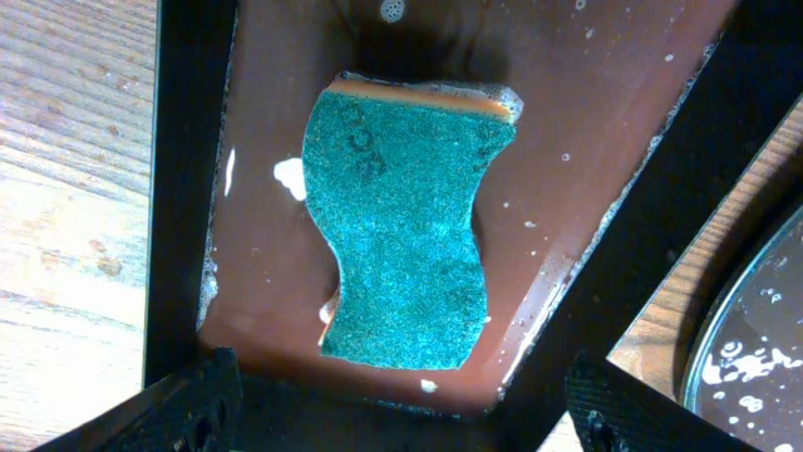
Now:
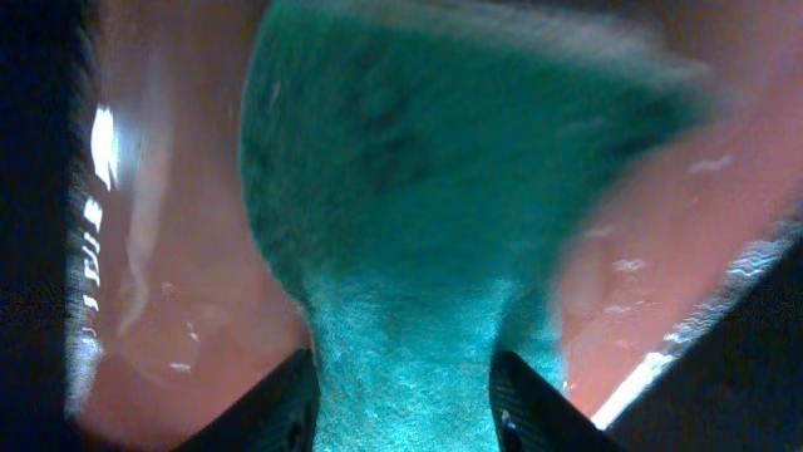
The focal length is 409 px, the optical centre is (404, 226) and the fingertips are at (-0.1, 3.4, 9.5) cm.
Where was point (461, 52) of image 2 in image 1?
[396, 115]
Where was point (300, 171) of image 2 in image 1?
[328, 173]
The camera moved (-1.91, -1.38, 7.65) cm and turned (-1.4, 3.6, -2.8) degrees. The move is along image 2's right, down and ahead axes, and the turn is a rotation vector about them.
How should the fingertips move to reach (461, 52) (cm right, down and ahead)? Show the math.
Match in image 1: (396, 115)
Lens distortion: small
Without the rotation = (396, 115) rotated by (1.4, -3.6, 2.8) degrees = (376, 103)
Parallax in x = 376 − 461 = -85 px
Pixels from centre = 376 − 404 = -28 px
Depth = (focal length × move right − pixels from centre × move ahead) ÷ parallax = (409 × (-1.91) − (-28) × 7.65) ÷ (-85) = (-781.19 − (-214.2)) ÷ (-85) = -566.99 ÷ (-85) = 6.7 cm
Right of the camera = (x − centre x) × depth ÷ focal length = (461 − 404) × 6.7 ÷ 409 = 0.9 cm
Down from the camera = (y − centre y) × depth ÷ focal length = (52 − 226) × 6.7 ÷ 409 = -2.9 cm
From the fingertips = (right, down, depth) − fingertips = (0.9, -2.9, 6.7) − (-0.1, 3.4, 9.5) = (1.0, -6.3, -2.8) cm
Would closing now pinch that exact spot? no
